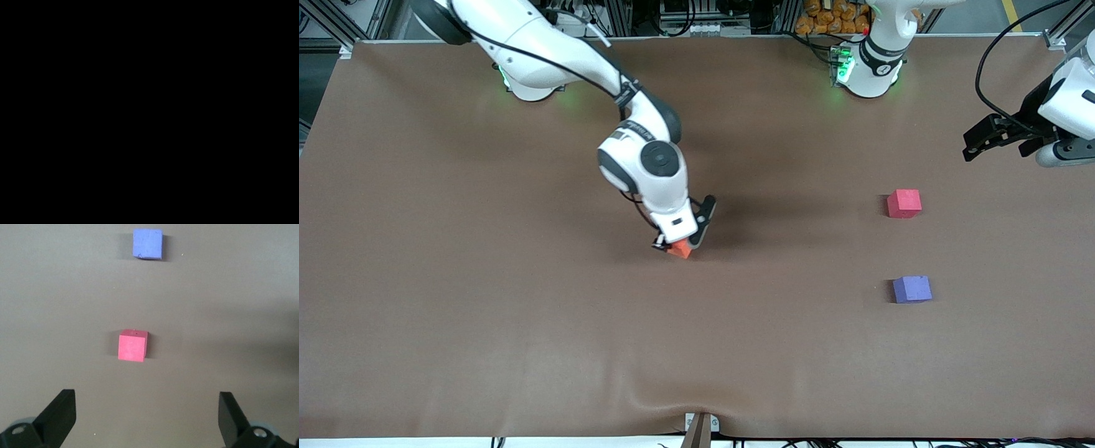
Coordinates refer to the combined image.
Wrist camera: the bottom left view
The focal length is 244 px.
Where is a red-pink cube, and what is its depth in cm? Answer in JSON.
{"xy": [133, 346], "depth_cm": 55.7}
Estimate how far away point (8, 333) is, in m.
0.621
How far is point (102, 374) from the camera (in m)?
0.633
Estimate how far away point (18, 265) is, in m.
0.593
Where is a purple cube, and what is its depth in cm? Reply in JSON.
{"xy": [148, 243], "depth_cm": 52.0}
